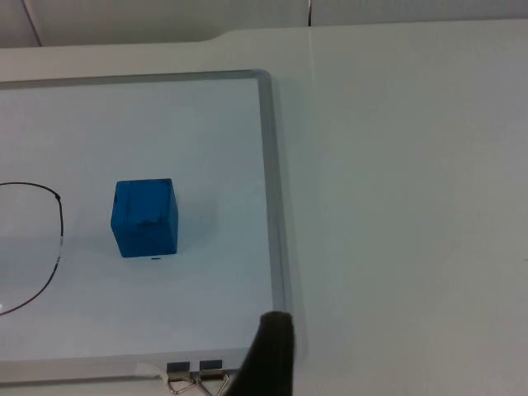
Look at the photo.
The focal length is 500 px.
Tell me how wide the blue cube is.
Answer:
I'd put it at 5.8 centimetres.
